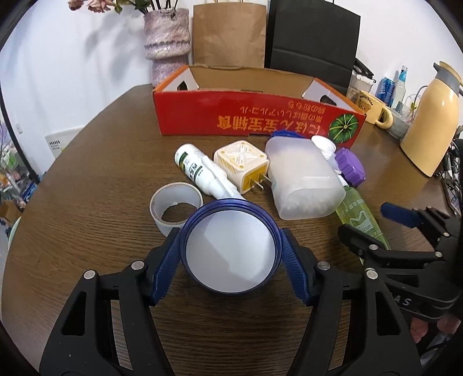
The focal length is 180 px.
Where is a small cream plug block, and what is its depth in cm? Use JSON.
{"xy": [245, 163], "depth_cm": 16.1}
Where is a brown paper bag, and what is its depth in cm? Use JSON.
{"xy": [229, 31], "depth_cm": 34.6}
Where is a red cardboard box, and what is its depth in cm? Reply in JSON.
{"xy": [200, 99], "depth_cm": 20.5}
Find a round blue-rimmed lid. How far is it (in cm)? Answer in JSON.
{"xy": [225, 204], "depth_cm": 12.1}
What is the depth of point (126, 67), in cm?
43.9
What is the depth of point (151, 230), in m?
0.143
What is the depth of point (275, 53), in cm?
35.3
